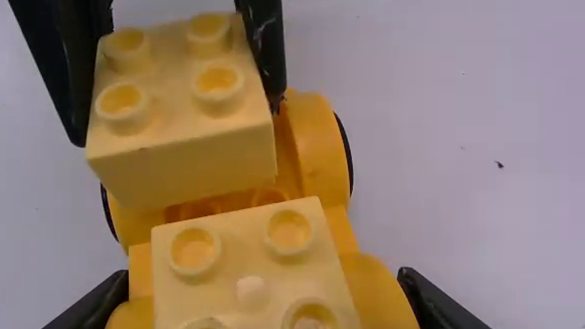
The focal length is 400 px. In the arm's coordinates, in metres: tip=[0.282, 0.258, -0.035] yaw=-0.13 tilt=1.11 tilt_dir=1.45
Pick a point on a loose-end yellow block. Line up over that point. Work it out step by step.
Loose-end yellow block: pixel (177, 118)
Spot straight below the gripper: (267, 292)
Gap right in the picture ≈ -0.014 m
Gap up in the picture ≈ 0.015 m
Picture right, in the arm's axes = (cos(yaw), sin(yaw)) = (cos(-0.13), sin(-0.13)) = (0.992, -0.130)
Picture up, in the arm's axes = (-sin(yaw), cos(yaw)) = (0.130, 0.992)
Move = gap right × picture right + gap up × picture up = -0.014 × (0.992, -0.130) + 0.015 × (0.130, 0.992) = (-0.012, 0.017) m
New position = tip + move = (0.282, 0.258) + (-0.012, 0.017) = (0.270, 0.275) m
Distance to move = √((-0.012)² + 0.017²) = 0.021 m
Lined up already (within 0.02 m)? 0.021 ≥ 0.02, so no
